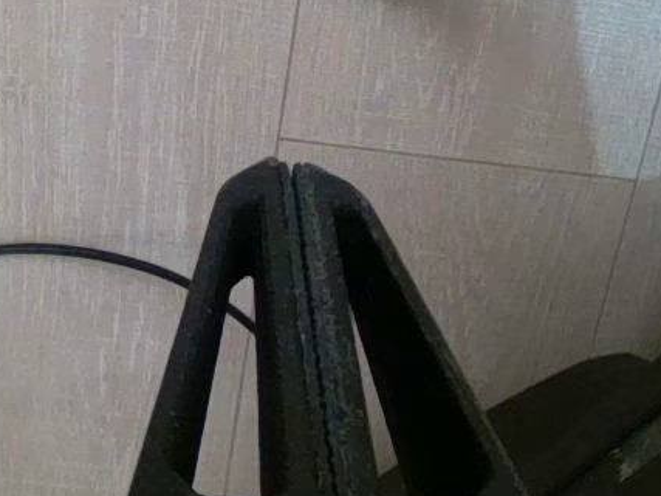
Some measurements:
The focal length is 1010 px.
Q1. The point at (506, 369) and the point at (61, 14): which of them is farther from the lens? Tell me briefly.
A1. It would be the point at (506, 369).

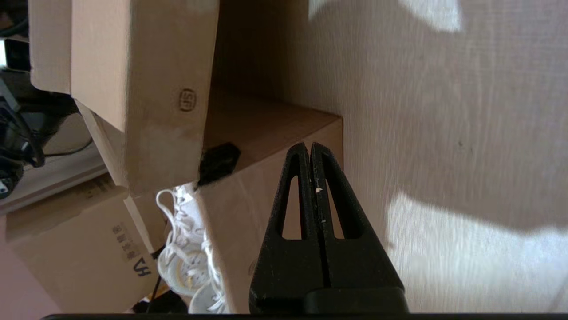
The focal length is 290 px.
Q2. The point at (273, 112) and the point at (259, 132): which of them is farther from the lens? Tell me briefly.
A2. It would be the point at (273, 112).

